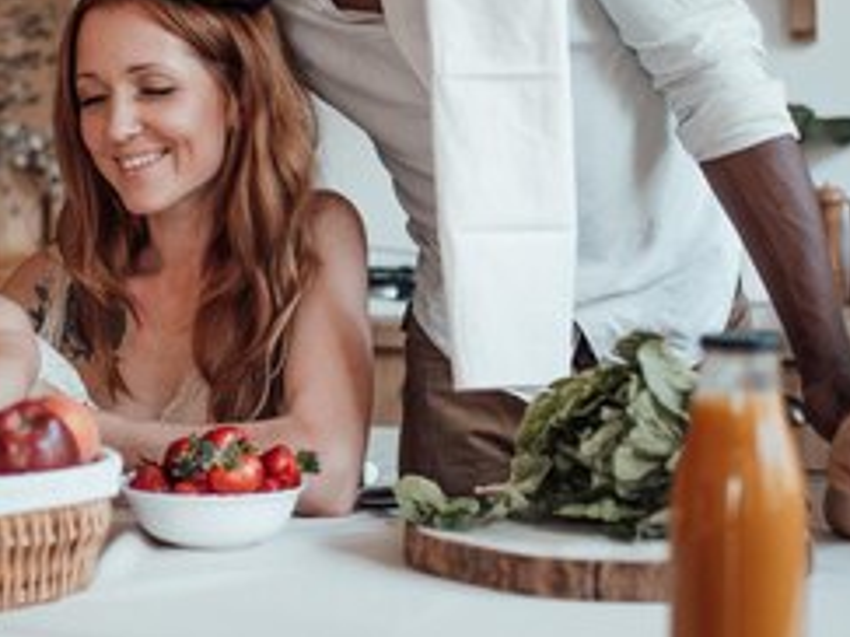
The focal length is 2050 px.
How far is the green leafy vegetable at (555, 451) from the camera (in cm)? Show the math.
Endpoints: (400, 477), (675, 476)
Real span ≈ 20.4 cm
Span in the image = √((675 − 400)² + (477 − 476)²) = 275 px
Distance from the camera = focal length × real span / span in the image = 2050 × 20.4 / 275 = 152.1 cm
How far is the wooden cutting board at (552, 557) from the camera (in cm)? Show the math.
Endpoints: (401, 549), (671, 575)
Real span ≈ 19.2 cm
Span in the image = √((671 − 401)² + (575 − 549)²) = 271 px
Distance from the camera = focal length × real span / span in the image = 2050 × 19.2 / 271 = 145.2 cm
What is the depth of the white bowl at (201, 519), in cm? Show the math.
Endpoints: (128, 512), (294, 513)
Real span ≈ 12.9 cm
Span in the image = √((294 − 128)² + (513 − 512)²) = 166 px
Distance from the camera = focal length × real span / span in the image = 2050 × 12.9 / 166 = 159.3 cm
